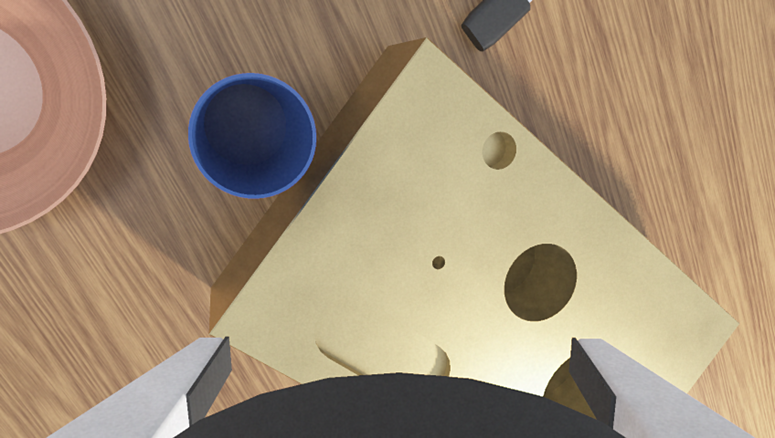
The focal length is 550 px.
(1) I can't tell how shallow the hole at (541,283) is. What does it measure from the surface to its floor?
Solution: 1.4 inches
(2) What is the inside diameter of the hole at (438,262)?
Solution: 0.2 inches
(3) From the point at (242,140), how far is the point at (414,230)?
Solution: 3.3 inches
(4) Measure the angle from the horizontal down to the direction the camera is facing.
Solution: 69 degrees
